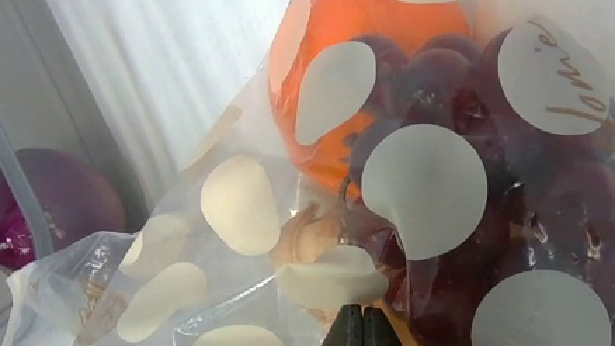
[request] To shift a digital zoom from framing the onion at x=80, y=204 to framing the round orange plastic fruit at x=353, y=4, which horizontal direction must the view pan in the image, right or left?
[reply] right
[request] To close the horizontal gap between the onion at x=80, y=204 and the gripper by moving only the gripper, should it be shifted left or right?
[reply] left
